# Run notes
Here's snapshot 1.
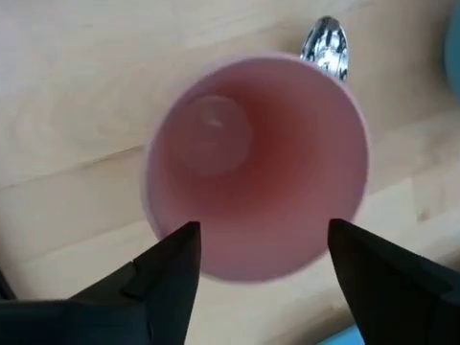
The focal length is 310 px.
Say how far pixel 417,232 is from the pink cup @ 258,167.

The 3D distance between pixel 417,232 and the pink cup @ 258,167 comes to 0.181 m.

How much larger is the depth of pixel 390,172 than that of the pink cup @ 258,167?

The difference in camera distance, pixel 390,172 minus the pink cup @ 258,167, is 0.064 m.

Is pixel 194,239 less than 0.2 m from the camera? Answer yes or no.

Yes.

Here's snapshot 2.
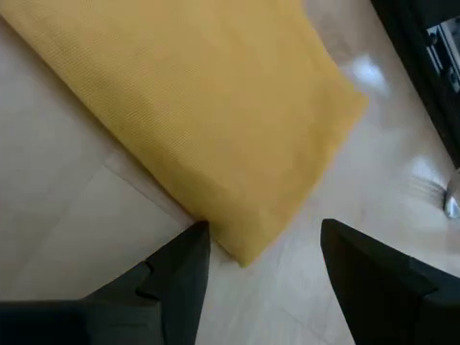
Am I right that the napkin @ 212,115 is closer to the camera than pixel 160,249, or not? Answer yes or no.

No.

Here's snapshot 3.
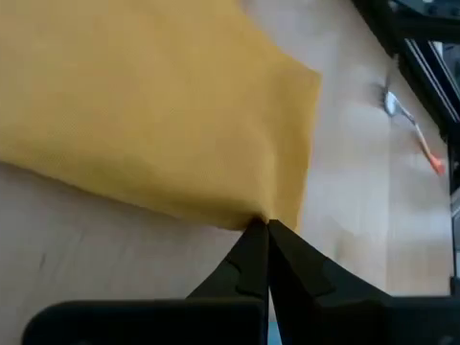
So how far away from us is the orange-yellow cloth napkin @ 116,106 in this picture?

From the viewpoint of this photo, the orange-yellow cloth napkin @ 116,106 is 0.097 m away.

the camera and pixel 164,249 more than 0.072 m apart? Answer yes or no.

Yes.

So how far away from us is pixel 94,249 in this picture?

Pixel 94,249 is at a depth of 0.087 m.

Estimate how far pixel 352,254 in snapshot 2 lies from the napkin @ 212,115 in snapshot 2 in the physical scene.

The actual distance between the napkin @ 212,115 in snapshot 2 and pixel 352,254 in snapshot 2 is close to 0.072 m.

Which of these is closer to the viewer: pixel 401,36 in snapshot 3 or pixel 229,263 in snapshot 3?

Checking pixel 401,36 in snapshot 3 against pixel 229,263 in snapshot 3, the one with less depth is pixel 229,263 in snapshot 3.

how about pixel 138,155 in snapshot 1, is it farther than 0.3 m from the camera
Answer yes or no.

No.

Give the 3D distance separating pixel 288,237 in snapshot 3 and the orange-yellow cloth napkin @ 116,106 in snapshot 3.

The orange-yellow cloth napkin @ 116,106 in snapshot 3 lies at a distance from pixel 288,237 in snapshot 3 of about 0.066 m.

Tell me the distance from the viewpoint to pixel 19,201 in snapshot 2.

Along the camera's viewing axis, pixel 19,201 in snapshot 2 is 0.081 m out.

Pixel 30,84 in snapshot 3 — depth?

Pixel 30,84 in snapshot 3 lies at roughly 0.082 m from the camera.

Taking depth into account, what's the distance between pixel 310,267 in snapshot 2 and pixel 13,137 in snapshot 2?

Going straight from pixel 310,267 in snapshot 2 to pixel 13,137 in snapshot 2 covers 0.136 m.

